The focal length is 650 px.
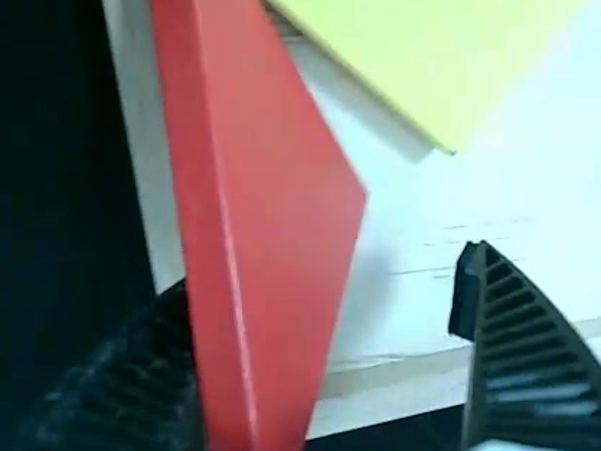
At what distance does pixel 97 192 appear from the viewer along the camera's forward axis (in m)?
0.126

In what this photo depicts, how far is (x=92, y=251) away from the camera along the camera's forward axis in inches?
5.15

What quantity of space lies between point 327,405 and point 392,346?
0.020 metres

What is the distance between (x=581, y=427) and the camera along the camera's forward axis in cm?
8.6

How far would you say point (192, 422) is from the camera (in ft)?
0.313

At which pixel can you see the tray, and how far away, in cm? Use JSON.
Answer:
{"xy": [123, 65], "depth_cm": 11.5}

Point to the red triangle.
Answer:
(260,193)

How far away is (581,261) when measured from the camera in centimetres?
16.2

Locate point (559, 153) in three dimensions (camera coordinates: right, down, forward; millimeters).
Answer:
(59, -16, 148)

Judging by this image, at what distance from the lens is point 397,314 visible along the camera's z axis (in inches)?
6.09

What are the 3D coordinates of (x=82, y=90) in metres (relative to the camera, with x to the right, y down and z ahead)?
(-0.040, -0.025, 0.118)

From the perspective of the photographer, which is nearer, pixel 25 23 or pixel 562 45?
pixel 25 23

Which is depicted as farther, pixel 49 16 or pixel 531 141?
pixel 531 141

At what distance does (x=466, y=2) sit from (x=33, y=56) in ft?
0.262

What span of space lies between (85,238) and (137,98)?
0.031 metres

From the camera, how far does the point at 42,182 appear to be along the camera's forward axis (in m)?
0.123

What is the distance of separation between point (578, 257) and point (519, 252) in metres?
0.017

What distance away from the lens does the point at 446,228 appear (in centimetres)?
14.8

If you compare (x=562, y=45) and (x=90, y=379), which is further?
(x=562, y=45)
